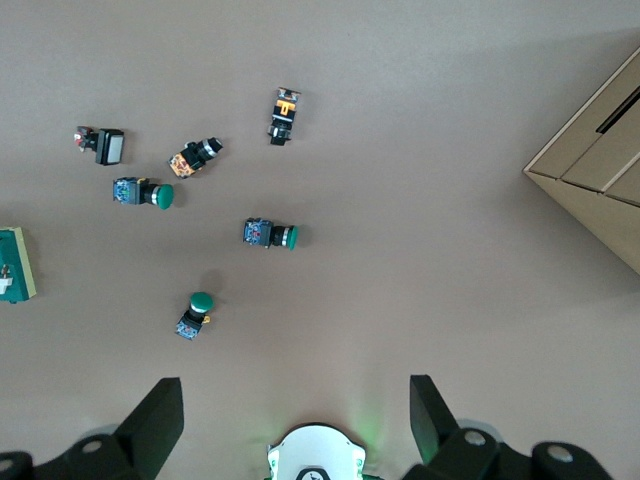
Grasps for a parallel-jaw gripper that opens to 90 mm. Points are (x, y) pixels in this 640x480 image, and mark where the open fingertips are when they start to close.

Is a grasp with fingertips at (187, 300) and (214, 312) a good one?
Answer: Yes

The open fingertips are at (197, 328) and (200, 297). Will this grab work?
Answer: No

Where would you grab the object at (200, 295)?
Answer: [[182, 304], [215, 321]]

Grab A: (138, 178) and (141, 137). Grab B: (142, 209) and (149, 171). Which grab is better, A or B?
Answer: B

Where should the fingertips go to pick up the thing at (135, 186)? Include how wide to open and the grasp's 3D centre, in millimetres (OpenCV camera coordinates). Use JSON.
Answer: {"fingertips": [[146, 208], [148, 171]], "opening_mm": 57, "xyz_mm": [-266, -78, 584]}

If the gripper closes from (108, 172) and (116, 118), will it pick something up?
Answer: Yes

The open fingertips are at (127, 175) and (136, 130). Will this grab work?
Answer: No

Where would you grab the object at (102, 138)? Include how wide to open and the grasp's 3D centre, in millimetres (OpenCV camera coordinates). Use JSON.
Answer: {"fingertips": [[105, 172], [109, 115]], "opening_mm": 83, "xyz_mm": [-316, -142, 563]}

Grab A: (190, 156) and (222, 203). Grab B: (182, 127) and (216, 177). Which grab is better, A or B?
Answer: B

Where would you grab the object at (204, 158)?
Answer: [[184, 138], [209, 170]]

